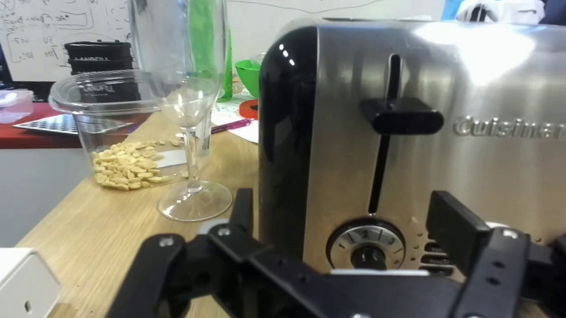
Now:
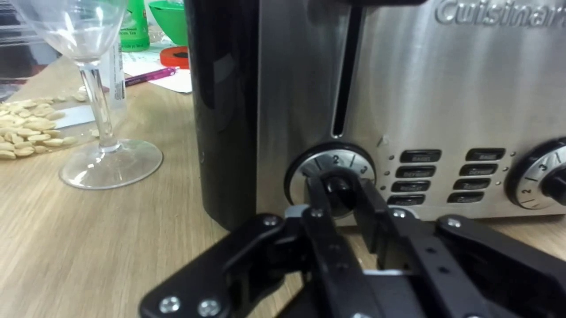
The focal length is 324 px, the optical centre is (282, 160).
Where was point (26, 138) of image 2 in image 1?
[136, 175]
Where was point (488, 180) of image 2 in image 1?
hidden
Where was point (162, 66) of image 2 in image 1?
[240, 117]
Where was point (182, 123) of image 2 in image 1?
[250, 171]
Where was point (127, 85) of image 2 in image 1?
[211, 132]
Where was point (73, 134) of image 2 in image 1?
[168, 174]
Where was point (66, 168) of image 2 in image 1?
[161, 201]
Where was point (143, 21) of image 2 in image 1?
[229, 77]
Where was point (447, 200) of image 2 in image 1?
hidden
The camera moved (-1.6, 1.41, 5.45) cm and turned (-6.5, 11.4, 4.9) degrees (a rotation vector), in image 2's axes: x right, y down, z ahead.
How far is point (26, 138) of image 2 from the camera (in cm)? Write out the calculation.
Same point in image 1: (136, 175)
Lens distortion: small
Without the rotation = (136, 175) rotated by (6.5, -11.4, -4.9) degrees = (50, 155)
Parallax in x = 50 - 26 = 24 px
Pixels from centre = 50 - 282 = -232 px
Depth = (focal length * move right - pixels from centre * move ahead) / parallax = (324 * (-1.6) - (-232) * 5.45) / 24 = (-518.4 - (-1264.4)) / 24 = 746 / 24 = 31.1 cm
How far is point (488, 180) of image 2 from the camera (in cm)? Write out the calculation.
Same point in image 1: hidden, so can't triangulate
Depth by eye ≈ 19.7 cm
